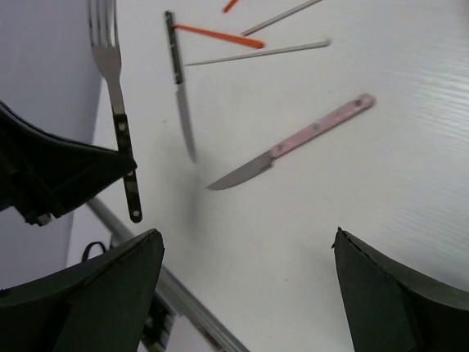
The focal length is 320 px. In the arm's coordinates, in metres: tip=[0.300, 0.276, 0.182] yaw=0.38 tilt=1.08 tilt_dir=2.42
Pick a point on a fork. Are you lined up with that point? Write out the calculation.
Fork: at (120, 114)
Where the gripper would land if lowered vertically: (380, 224)
Error right in the picture ≈ -0.194 m
Error up in the picture ≈ 0.100 m
Picture right, in the arm's axes = (cos(yaw), sin(yaw)) = (cos(0.38), sin(0.38)) = (0.929, 0.371)
Picture up, in the arm's axes = (-sin(yaw), cos(yaw)) = (-0.371, 0.929)
Move = error right × picture right + error up × picture up = -0.194 × (0.929, 0.371) + 0.100 × (-0.371, 0.929) = (-0.217, 0.021) m
Target = tip + move = (0.300, 0.276) + (-0.217, 0.021) = (0.083, 0.297) m
Length of the move = √((-0.217)² + 0.021²) = 0.218 m
Lined up (within 0.02 m)? 0.218 ≥ 0.02, so no
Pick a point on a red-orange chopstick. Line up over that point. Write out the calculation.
Red-orange chopstick: at (217, 34)
Where the gripper would land if lowered vertically: (380, 224)
Error right in the picture ≈ -0.205 m
Error up in the picture ≈ 0.234 m
Picture right, in the arm's axes = (cos(yaw), sin(yaw)) = (cos(0.38), sin(0.38)) = (0.929, 0.371)
Picture up, in the arm's axes = (-sin(yaw), cos(yaw)) = (-0.371, 0.929)
Move = error right × picture right + error up × picture up = -0.205 × (0.929, 0.371) + 0.234 × (-0.371, 0.929) = (-0.277, 0.141) m
Target = tip + move = (0.300, 0.276) + (-0.277, 0.141) = (0.023, 0.417) m
Length of the move = √((-0.277)² + 0.141²) = 0.311 m
Lined up before moving (within 0.02 m)? 0.311 ≥ 0.02, so no
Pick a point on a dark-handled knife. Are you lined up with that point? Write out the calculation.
Dark-handled knife: at (180, 98)
Where the gripper would land if lowered vertically: (380, 224)
Error right in the picture ≈ -0.288 m
Error up in the picture ≈ 0.170 m
Picture right, in the arm's axes = (cos(yaw), sin(yaw)) = (cos(0.38), sin(0.38)) = (0.929, 0.371)
Picture up, in the arm's axes = (-sin(yaw), cos(yaw)) = (-0.371, 0.929)
Move = error right × picture right + error up × picture up = -0.288 × (0.929, 0.371) + 0.170 × (-0.371, 0.929) = (-0.331, 0.051) m
Target = tip + move = (0.300, 0.276) + (-0.331, 0.051) = (-0.031, 0.327) m
Length of the move = √((-0.331)² + 0.051²) = 0.335 m
Lined up (within 0.02 m)? 0.335 ≥ 0.02, so no
